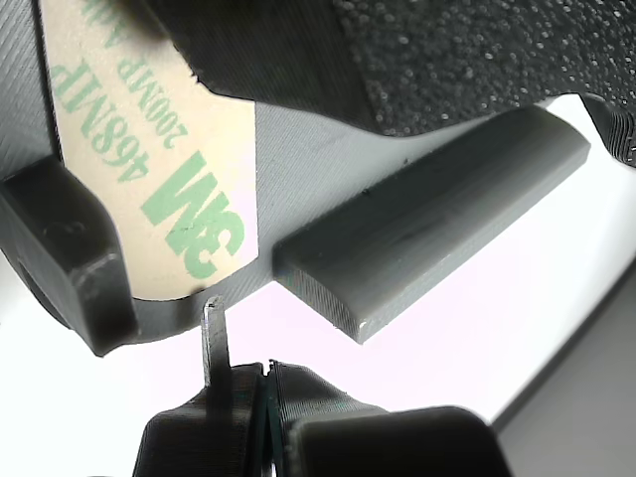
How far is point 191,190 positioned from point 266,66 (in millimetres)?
38

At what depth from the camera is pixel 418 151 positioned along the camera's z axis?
0.470 ft

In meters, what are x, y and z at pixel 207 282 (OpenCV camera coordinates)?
(-0.020, 0.005, 0.111)

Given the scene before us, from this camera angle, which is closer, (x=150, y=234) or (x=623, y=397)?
(x=150, y=234)

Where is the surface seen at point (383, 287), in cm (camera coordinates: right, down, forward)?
(0.9, 0.6, 11.8)

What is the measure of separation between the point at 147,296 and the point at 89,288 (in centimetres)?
3.9

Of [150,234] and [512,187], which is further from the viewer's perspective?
[512,187]

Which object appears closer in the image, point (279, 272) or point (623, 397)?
point (279, 272)

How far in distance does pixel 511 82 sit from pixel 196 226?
0.06m

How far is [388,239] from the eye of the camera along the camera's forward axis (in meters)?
0.13

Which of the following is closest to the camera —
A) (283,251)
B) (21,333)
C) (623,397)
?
(283,251)

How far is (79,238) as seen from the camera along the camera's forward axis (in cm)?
6.4

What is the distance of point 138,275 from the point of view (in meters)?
0.10

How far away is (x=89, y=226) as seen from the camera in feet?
0.22

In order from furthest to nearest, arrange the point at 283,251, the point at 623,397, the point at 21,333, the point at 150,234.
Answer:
the point at 623,397 > the point at 21,333 > the point at 283,251 > the point at 150,234

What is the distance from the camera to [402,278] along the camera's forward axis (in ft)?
0.40

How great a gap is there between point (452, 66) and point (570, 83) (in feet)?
0.05

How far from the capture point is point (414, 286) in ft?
0.40

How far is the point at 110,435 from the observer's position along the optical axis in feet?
0.67

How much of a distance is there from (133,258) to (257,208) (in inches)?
1.01

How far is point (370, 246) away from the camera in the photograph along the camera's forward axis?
0.12 m

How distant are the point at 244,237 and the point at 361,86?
0.06 metres

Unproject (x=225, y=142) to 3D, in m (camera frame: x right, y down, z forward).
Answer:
(-0.015, -0.016, 0.098)
